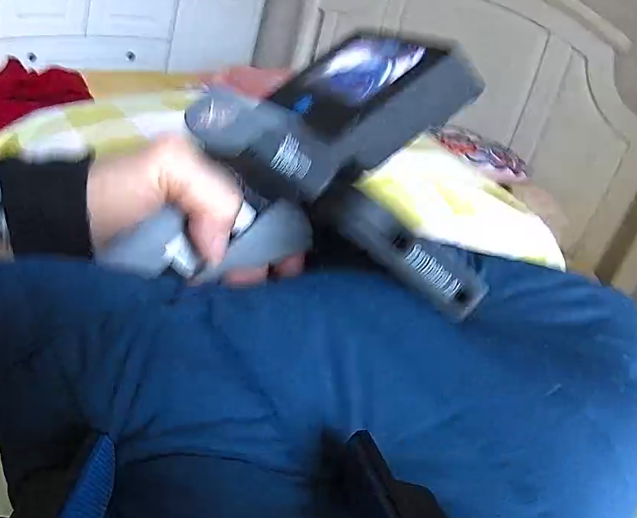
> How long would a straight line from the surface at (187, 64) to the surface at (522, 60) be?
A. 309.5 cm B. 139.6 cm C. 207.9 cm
B. 139.6 cm
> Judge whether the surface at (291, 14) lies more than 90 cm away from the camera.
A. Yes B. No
A. Yes
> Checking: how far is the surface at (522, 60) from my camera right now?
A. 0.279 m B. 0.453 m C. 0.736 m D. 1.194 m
D. 1.194 m
